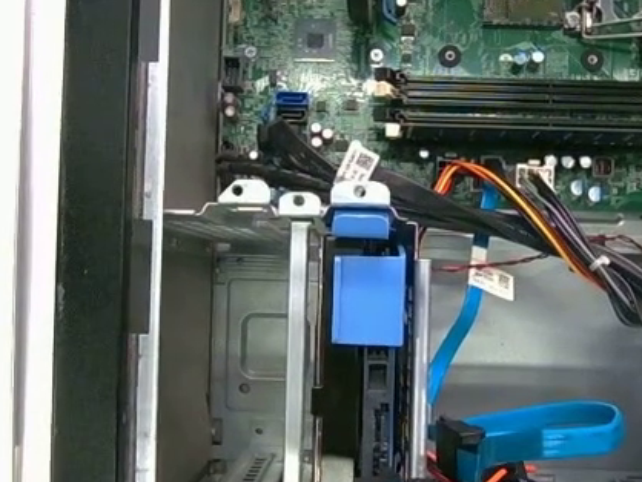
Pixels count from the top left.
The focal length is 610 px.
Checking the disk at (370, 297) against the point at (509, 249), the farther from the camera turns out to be the point at (509, 249).
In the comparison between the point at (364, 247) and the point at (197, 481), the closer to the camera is the point at (364, 247).
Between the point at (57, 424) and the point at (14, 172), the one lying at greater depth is the point at (14, 172).
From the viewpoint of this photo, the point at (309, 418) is 18.4 cm away.
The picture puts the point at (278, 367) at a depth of 33.0 cm.
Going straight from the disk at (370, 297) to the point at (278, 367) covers 16.4 cm.
